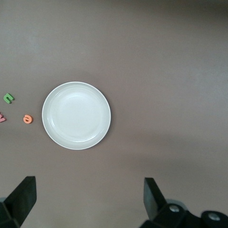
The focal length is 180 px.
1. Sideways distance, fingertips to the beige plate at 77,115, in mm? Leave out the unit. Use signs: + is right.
-65
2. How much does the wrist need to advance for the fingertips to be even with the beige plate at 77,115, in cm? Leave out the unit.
38.8
